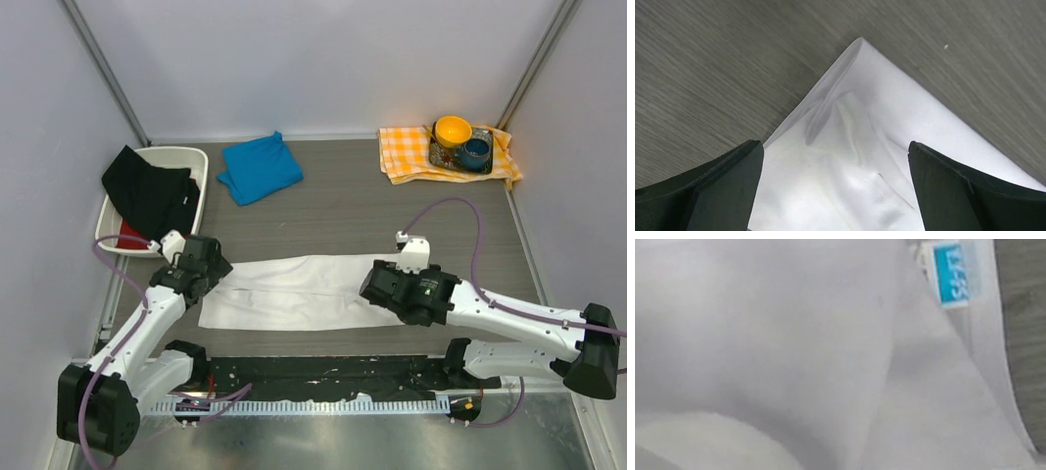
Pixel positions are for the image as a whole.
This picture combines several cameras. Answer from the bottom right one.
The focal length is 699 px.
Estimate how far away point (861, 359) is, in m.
0.254
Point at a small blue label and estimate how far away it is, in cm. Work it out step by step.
Location: (947, 273)
Opposite edges: (939, 239), (947, 306)
Size in pixels = sqrt((947 - 939)^2 + (306 - 239)^2) = 67 px
Physical size ≈ 2.4 cm
Distance from the camera = focal length * physical size / size in pixels = 699 * 2.4 / 67 = 25.0 cm
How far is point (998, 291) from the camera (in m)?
0.253
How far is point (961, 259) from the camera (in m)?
0.251
